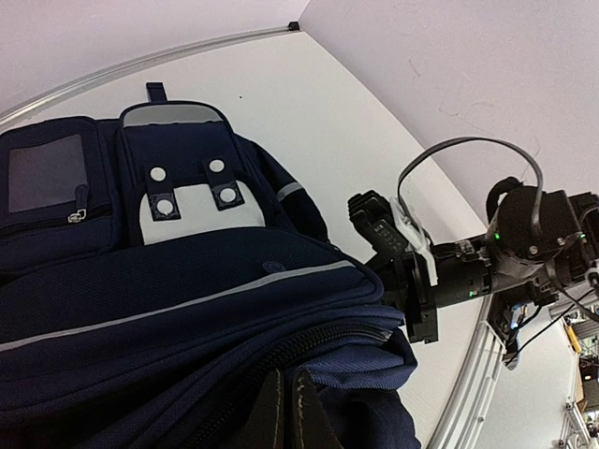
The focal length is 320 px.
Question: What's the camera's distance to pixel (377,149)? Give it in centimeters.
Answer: Looks like 59.5 centimeters.

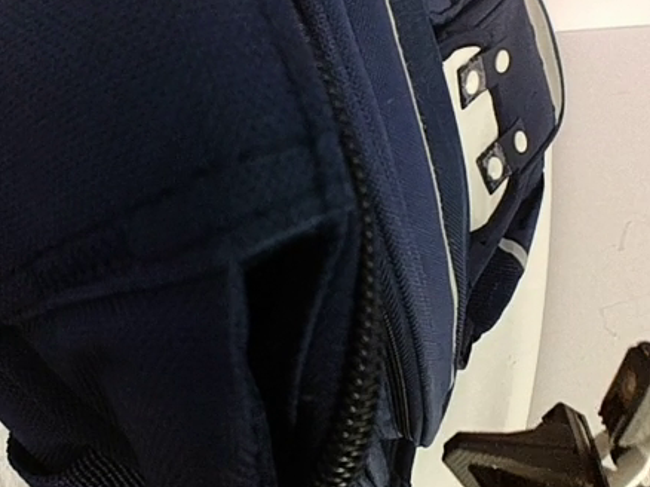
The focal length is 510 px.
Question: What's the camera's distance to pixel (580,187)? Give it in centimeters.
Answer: Looks like 67.3 centimeters.

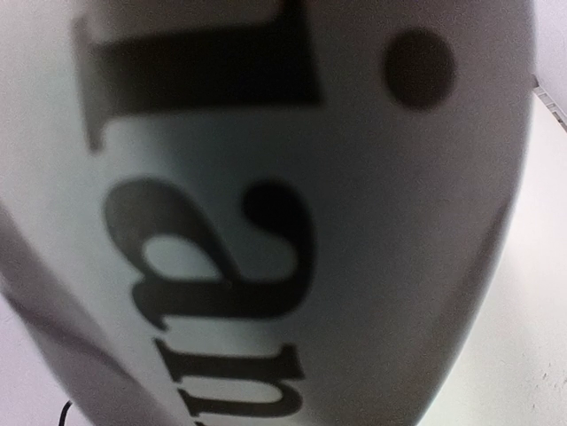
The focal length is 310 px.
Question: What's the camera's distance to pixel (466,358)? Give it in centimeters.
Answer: Looks like 26.8 centimeters.

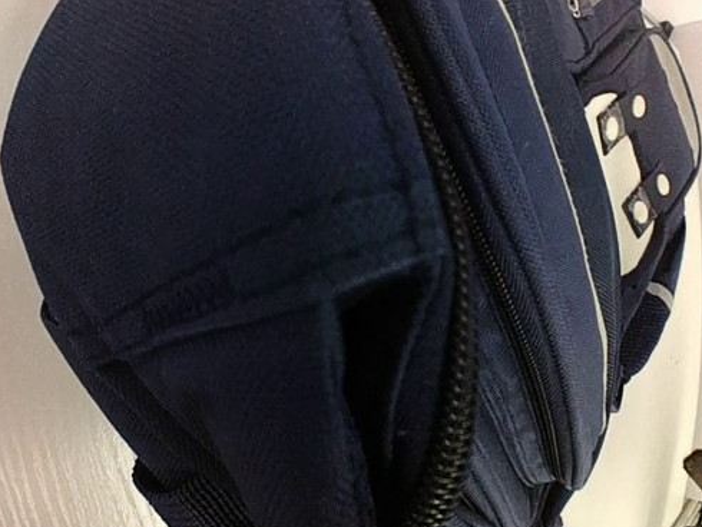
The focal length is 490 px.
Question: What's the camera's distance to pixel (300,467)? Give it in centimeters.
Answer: Looks like 6.1 centimeters.

